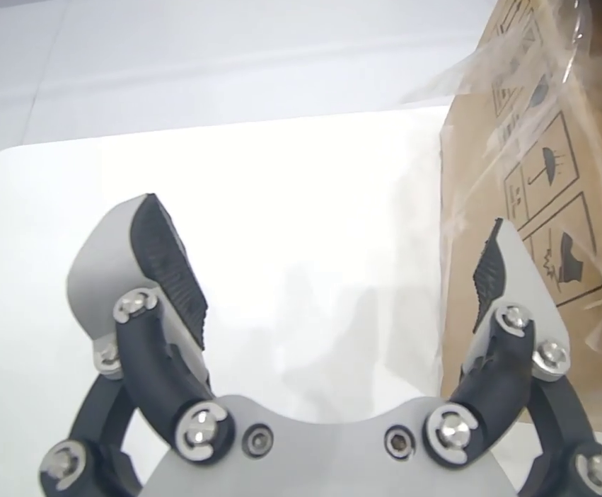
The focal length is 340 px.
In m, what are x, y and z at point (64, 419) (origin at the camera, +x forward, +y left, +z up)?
(0.224, 0.146, -0.105)

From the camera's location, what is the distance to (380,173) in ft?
0.938

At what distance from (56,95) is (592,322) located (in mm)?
1566

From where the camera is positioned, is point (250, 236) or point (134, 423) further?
point (250, 236)

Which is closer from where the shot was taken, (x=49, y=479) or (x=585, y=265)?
(x=49, y=479)

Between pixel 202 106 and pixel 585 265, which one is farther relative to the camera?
pixel 202 106

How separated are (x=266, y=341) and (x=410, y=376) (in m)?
0.096

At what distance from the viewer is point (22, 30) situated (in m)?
1.341

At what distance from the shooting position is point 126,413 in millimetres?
92

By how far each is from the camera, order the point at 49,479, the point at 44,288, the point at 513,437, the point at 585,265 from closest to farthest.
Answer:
the point at 49,479 < the point at 585,265 < the point at 513,437 < the point at 44,288

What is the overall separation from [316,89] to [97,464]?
1274 mm

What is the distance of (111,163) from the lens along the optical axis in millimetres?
299

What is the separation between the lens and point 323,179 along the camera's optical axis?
286 millimetres

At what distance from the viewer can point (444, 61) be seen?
1242mm

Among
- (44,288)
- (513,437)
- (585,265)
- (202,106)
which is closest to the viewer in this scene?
(585,265)

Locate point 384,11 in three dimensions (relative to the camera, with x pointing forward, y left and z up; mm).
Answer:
(1388, -376, 1081)

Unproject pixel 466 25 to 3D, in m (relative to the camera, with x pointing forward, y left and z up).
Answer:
(1.339, -0.740, 0.996)

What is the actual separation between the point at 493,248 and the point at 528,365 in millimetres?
39

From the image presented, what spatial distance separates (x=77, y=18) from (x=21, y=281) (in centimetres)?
169.1

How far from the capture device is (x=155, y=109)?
1149mm

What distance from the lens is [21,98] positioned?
1.176 metres

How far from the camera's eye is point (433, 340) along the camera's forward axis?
23.1 cm

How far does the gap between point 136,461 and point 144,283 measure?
176mm
